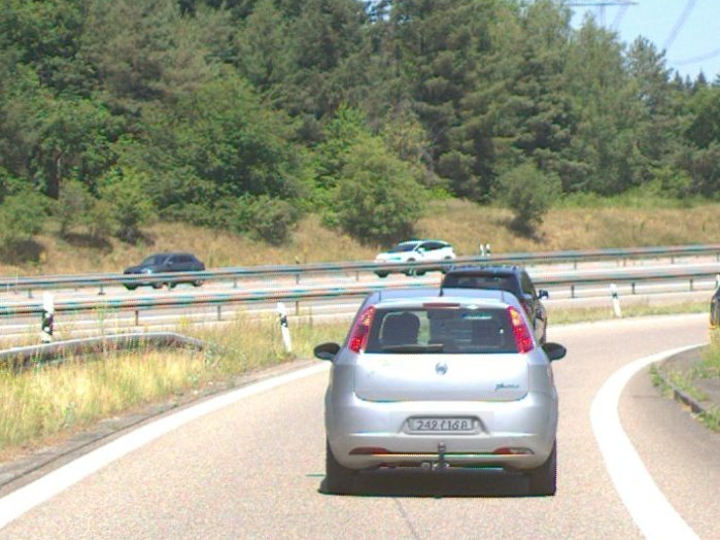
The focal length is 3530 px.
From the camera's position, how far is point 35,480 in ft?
88.2

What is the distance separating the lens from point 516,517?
23102mm

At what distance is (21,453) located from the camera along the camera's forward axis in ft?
95.8

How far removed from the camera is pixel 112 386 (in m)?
37.6

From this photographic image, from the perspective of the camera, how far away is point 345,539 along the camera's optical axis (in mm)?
20848

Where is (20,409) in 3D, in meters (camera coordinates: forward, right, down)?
(30.96, -2.98, 1.22)

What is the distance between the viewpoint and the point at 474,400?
23.7 meters

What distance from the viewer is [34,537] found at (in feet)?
68.6

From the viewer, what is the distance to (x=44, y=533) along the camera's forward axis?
2097cm

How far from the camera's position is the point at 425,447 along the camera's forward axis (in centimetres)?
2370

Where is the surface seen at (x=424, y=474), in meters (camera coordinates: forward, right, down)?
(23.87, 0.44, 1.38)
